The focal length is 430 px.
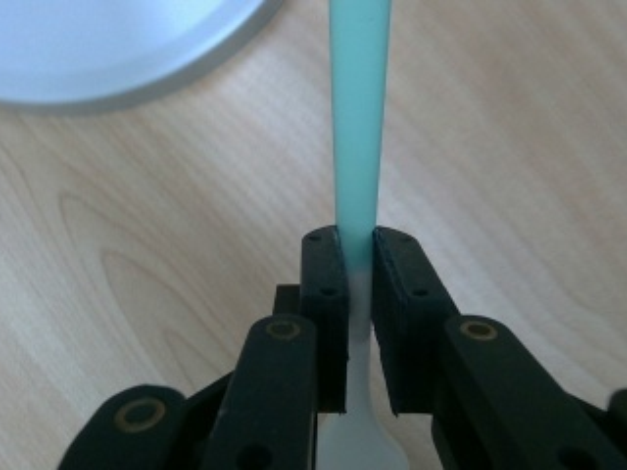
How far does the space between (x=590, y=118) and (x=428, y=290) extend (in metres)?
0.138

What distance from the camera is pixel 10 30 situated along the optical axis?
16.8 cm

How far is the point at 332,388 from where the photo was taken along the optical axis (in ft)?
0.263

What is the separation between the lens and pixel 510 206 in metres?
0.165

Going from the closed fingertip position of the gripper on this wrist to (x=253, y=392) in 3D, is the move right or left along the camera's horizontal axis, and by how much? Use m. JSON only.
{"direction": "left", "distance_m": 0.019}

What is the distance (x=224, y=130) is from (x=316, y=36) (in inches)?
2.10

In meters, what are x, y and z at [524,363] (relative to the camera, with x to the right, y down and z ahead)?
(0.031, 0.019, 0.061)

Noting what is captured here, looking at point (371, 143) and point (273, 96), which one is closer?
point (371, 143)

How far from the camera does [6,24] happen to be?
16.8 centimetres

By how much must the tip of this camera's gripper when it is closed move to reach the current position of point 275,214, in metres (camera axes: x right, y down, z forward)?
(-0.026, -0.014, 0.055)

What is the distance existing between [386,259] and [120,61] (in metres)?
0.138

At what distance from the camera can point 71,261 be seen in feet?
0.555

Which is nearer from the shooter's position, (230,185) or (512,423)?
(512,423)

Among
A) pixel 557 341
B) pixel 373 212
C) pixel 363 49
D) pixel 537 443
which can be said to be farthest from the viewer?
pixel 557 341

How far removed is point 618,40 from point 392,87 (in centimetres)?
9.3

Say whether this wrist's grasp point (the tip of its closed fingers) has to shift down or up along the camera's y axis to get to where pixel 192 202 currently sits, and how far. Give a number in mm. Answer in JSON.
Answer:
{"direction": "up", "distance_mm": 19}

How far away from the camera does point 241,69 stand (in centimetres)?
17.2

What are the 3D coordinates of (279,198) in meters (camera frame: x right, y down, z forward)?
(-0.013, -0.014, 0.168)

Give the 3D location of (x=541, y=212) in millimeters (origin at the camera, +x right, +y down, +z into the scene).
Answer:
(89, -9, 164)

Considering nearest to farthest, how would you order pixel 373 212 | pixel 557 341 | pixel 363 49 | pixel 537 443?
1. pixel 537 443
2. pixel 363 49
3. pixel 373 212
4. pixel 557 341

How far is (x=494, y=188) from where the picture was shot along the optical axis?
0.166 meters

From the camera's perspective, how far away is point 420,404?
0.080 meters

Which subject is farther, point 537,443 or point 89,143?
point 89,143

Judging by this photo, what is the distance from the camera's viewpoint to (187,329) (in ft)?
0.545

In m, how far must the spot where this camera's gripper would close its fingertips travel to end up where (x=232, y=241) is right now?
0.070

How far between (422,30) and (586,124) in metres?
0.075

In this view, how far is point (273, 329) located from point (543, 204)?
138 mm
